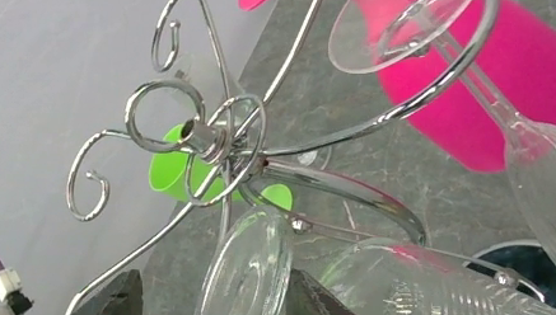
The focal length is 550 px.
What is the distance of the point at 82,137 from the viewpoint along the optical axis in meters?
0.857

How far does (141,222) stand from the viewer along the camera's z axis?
0.939 m

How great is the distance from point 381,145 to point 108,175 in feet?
1.549

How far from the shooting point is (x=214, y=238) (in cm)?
78.0

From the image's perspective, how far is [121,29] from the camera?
873mm

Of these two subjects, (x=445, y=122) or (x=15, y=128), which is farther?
(x=15, y=128)

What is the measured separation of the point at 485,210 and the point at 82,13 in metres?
0.640

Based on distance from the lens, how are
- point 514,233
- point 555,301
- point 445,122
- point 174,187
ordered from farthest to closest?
point 174,187 → point 514,233 → point 555,301 → point 445,122

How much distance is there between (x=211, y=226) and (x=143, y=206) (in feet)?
0.644

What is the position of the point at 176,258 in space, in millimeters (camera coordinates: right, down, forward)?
(-159, 157, 829)

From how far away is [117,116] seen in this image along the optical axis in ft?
2.910

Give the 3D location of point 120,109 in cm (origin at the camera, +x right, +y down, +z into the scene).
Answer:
(-26.0, -7.7, 88.9)

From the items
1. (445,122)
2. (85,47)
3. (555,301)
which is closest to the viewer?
(445,122)

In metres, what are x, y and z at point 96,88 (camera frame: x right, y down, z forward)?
(-0.290, -0.109, 0.860)

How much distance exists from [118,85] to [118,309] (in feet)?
2.700

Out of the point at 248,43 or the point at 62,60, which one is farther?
the point at 248,43

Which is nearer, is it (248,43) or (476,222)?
(476,222)

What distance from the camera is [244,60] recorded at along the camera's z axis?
1013 millimetres

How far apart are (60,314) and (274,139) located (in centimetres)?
47.0

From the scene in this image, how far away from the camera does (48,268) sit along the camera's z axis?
85.1cm

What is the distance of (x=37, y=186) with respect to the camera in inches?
32.46

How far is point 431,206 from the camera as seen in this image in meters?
0.552

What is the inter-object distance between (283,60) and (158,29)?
0.358 metres
